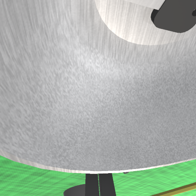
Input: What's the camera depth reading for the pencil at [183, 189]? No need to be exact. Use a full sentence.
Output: The z-distance from the camera to the pencil at [183, 189] is 0.42 metres.
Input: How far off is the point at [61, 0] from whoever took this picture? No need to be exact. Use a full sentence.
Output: The camera is separated from the point at [61, 0] by 0.08 metres.
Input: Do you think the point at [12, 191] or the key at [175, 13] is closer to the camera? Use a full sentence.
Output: The nearer to the camera, of the point at [12, 191] and the key at [175, 13], is the key at [175, 13].
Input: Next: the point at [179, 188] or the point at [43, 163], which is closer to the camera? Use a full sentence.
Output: In the comparison between the point at [179, 188] and the point at [43, 163], the closer to the camera is the point at [43, 163].
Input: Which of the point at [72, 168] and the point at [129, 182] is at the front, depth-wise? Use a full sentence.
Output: In this photo, of the point at [72, 168] and the point at [129, 182], the one closer to the camera is the point at [72, 168].
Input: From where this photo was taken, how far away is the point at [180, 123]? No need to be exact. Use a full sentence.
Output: The point at [180, 123] appears at a camera distance of 0.13 metres.
